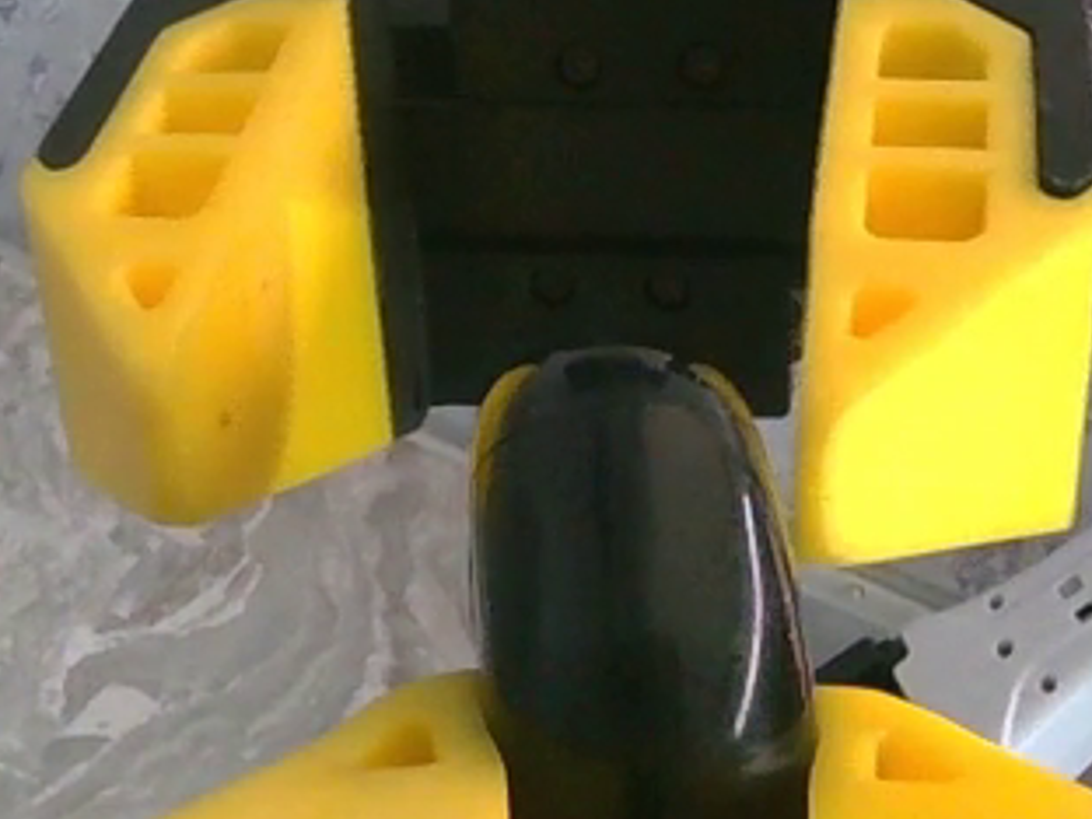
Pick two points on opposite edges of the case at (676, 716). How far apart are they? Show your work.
Real span ≈ 1.8 cm
Edges: (494, 741), (813, 698)
Span in pixels = √((813 - 494)² + (741 - 698)²) = 322 px
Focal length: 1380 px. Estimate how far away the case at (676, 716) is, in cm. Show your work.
Depth = focal length · real span / span in pixels = 1380 · 1.8 / 322 = 7.7 cm
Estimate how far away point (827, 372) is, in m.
0.11
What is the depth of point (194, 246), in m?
0.12
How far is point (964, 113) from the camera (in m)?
0.13
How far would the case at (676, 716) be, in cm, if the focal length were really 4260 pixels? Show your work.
Depth = focal length · real span / span in pixels = 4260 · 1.8 / 322 = 23.8 cm
